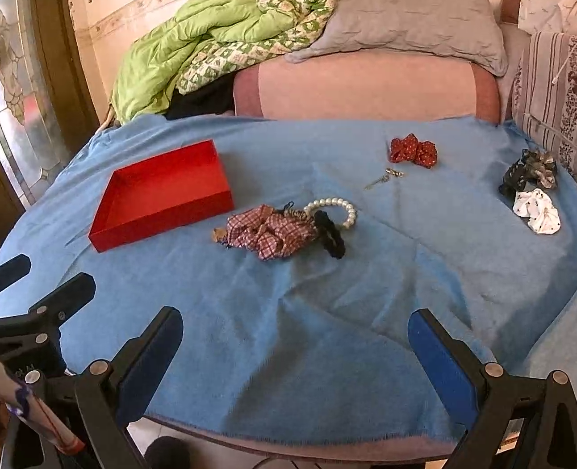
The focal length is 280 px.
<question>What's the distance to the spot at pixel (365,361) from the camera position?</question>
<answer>approximately 21.0 cm</answer>
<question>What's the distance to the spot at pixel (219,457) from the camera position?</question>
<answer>approximately 45.1 cm</answer>
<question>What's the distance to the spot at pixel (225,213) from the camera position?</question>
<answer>approximately 40.4 cm</answer>
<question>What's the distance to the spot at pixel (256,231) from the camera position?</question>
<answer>approximately 31.2 cm</answer>
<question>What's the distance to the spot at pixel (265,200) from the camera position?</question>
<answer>approximately 41.7 cm</answer>
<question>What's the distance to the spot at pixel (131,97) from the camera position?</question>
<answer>approximately 72.4 cm</answer>
